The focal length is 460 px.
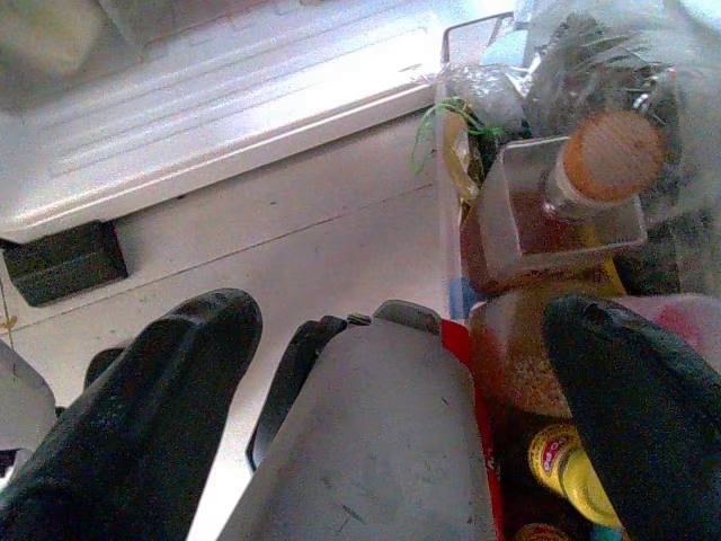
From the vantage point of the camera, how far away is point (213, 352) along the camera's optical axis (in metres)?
0.079

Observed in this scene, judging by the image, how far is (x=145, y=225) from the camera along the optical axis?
497mm

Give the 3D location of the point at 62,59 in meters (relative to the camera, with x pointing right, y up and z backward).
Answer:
(-0.266, 0.183, -0.402)

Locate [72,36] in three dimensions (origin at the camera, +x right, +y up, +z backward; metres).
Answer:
(-0.250, 0.198, -0.392)

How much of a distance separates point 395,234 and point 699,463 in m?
0.418

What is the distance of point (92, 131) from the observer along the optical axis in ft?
1.419

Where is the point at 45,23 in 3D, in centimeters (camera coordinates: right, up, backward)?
(-26.3, 20.1, -37.8)

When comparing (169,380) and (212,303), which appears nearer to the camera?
(169,380)

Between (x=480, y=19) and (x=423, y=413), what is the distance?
343mm

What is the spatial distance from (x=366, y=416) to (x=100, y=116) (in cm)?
43.3

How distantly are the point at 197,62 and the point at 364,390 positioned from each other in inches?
15.94

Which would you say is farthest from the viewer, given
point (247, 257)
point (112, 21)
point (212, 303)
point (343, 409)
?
point (247, 257)

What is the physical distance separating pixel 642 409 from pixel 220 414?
0.238ft

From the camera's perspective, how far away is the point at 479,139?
0.310 meters

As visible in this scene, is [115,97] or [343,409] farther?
[115,97]

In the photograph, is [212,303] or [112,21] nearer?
[212,303]

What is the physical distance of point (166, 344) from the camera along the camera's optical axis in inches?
2.82

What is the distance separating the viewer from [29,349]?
1.670ft

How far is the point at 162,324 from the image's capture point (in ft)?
0.256

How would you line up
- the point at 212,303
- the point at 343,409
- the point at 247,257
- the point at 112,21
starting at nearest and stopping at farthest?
the point at 212,303
the point at 343,409
the point at 112,21
the point at 247,257

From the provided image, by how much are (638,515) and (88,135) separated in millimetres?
503

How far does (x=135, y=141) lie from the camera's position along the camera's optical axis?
44.1cm

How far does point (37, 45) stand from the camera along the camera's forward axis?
1.279ft
